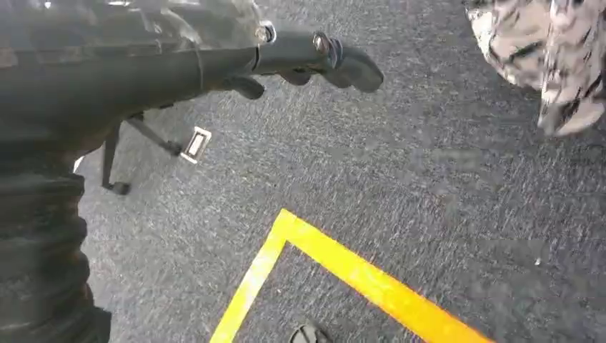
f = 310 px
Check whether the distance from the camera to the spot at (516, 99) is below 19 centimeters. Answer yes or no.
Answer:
no
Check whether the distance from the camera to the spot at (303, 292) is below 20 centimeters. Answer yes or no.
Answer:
no
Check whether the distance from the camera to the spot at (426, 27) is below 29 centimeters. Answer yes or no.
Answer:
no
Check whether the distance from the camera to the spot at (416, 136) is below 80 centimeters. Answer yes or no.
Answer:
yes
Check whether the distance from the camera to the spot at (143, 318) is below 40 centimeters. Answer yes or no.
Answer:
no
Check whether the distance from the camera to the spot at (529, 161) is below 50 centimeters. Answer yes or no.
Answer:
yes
